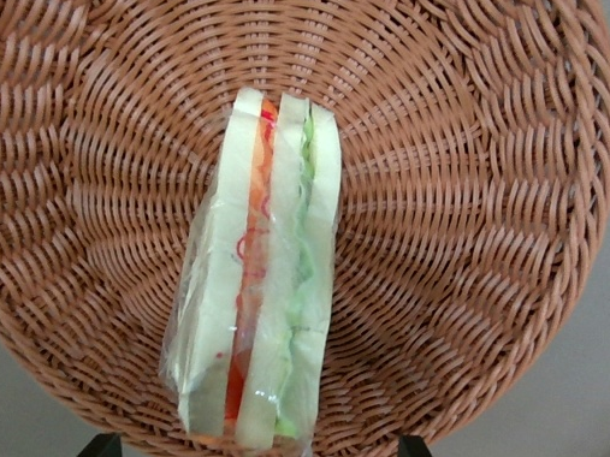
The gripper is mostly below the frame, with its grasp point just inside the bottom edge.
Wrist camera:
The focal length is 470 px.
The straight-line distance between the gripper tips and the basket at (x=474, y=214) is 15.4cm.
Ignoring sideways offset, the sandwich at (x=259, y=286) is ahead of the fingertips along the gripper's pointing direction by 0.9cm.
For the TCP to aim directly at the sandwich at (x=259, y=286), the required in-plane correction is 0.1cm left and 5.4cm up.
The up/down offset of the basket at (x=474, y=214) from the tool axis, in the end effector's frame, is 7.9cm up.
